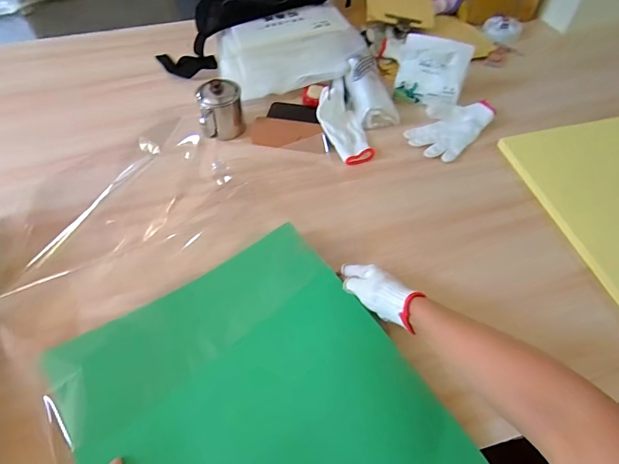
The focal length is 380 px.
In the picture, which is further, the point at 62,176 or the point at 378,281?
the point at 62,176

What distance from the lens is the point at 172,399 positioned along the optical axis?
501mm

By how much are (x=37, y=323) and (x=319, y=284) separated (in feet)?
1.298

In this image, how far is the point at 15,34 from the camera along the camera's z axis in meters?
1.500

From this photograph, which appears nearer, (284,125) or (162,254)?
(162,254)

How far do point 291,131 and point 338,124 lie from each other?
0.386ft

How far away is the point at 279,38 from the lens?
95.0 centimetres

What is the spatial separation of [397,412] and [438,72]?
30.43 inches

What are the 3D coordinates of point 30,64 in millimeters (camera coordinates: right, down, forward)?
(-783, -471, 1077)

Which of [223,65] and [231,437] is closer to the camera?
[231,437]

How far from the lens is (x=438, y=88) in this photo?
3.038ft

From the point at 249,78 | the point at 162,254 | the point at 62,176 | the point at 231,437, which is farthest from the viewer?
the point at 249,78

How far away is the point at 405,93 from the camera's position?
3.168ft

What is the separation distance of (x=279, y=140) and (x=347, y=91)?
227 mm

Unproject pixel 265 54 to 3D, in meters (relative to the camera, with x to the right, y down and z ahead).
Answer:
(-0.108, -0.434, 0.937)

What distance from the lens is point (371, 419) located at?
1.631 ft

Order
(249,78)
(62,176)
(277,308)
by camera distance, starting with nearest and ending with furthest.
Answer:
(277,308) → (62,176) → (249,78)

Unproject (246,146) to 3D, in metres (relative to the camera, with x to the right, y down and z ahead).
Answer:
(-0.142, -0.193, 0.861)

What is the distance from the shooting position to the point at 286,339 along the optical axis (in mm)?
550

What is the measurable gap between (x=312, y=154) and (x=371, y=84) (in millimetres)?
254

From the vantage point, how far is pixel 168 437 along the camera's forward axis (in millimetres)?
478

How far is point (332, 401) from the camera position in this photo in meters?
0.512

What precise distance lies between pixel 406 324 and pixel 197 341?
0.954ft
